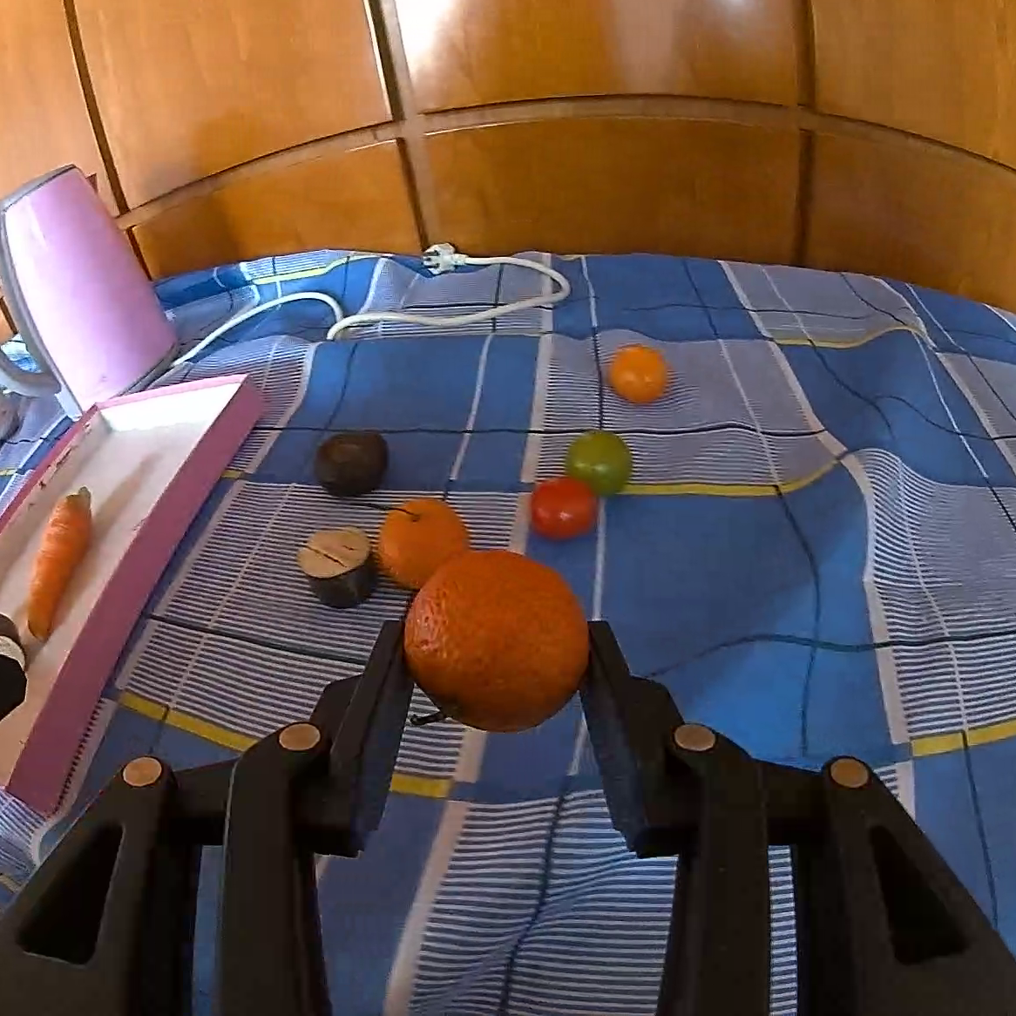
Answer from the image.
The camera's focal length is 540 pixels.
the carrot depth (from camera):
25.2 centimetres
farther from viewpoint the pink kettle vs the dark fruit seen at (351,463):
the pink kettle
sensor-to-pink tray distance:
33.8 centimetres
